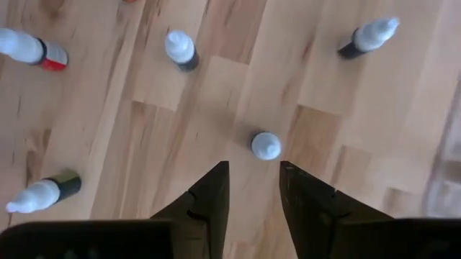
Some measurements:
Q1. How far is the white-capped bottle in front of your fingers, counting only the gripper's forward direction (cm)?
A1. 3.5 cm

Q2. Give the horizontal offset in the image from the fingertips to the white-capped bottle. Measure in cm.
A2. right: 0.9 cm

